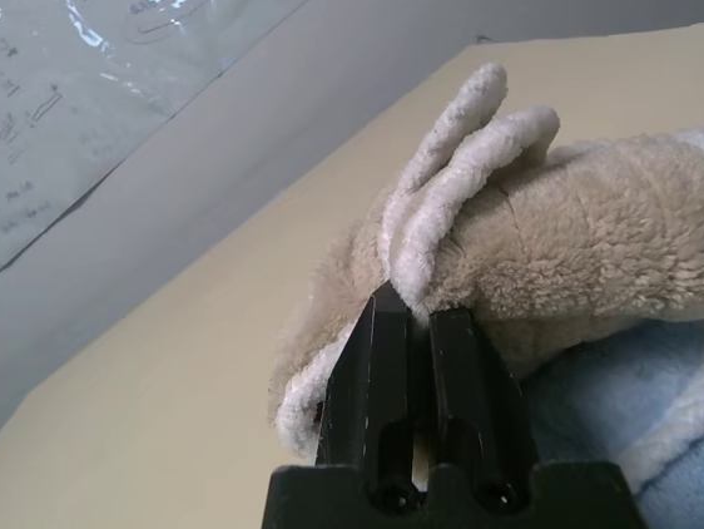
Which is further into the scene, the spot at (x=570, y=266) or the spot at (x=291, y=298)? the spot at (x=291, y=298)
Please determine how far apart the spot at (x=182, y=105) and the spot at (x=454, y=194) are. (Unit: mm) 1075 millimeters
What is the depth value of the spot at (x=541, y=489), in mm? 63 millimeters
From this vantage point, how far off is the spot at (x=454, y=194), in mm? 112 millimeters
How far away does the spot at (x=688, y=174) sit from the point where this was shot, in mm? 109 millimeters
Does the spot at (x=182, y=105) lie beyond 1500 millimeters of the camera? no
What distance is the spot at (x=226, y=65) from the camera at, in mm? 1032 millimeters
